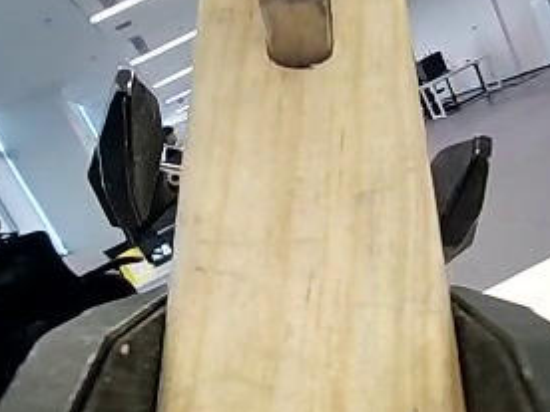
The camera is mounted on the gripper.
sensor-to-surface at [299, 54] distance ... 0.104 m
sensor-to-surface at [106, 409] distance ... 0.067 m
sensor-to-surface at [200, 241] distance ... 0.090 m
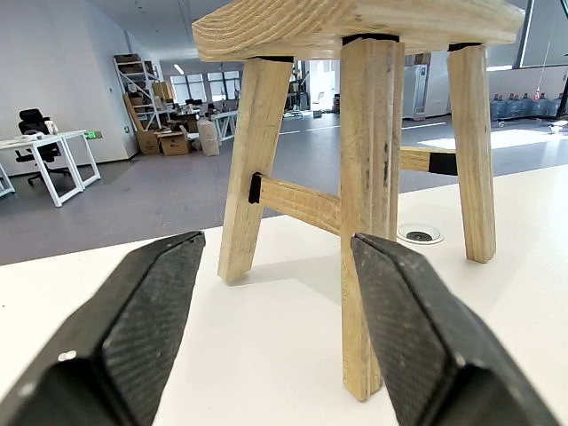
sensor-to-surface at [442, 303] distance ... 0.058 m
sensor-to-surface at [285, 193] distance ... 0.208 m
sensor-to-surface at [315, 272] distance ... 0.307 m
